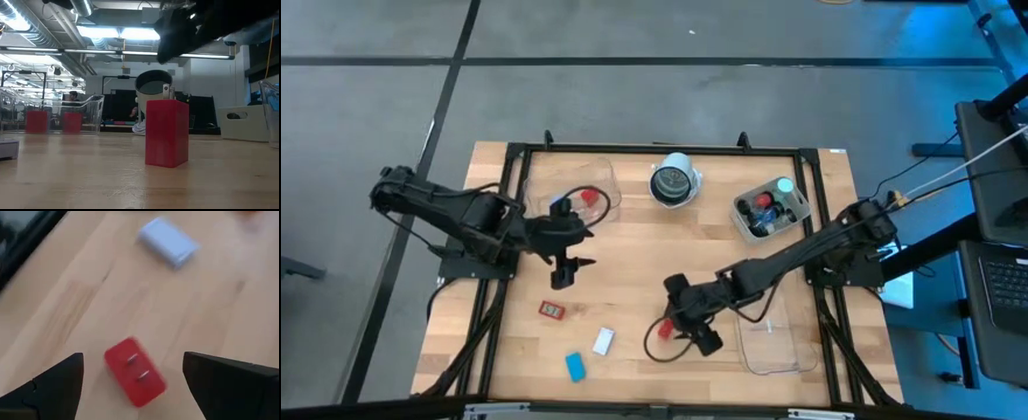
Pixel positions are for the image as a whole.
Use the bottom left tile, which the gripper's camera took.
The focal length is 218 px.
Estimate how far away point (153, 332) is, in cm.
22.3
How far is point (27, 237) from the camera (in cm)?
25.7
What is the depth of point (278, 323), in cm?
23.0
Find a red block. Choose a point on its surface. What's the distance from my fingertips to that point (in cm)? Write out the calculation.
Where the fingertips would meet: at (138, 363), depth ≈ 10.9 cm
Red block: at (135, 371), depth ≈ 15.3 cm
Ahead = object depth - fingertip depth = 15.3 - 10.9 = 4.4 cm
Right of the fingertips ≈ 0.2 cm
Down from the fingertips ≈ 1.3 cm
Distance = √(ahead² + right² + down²) = √(4.4² + 0.2² + 1.3²) = 4.6 cm
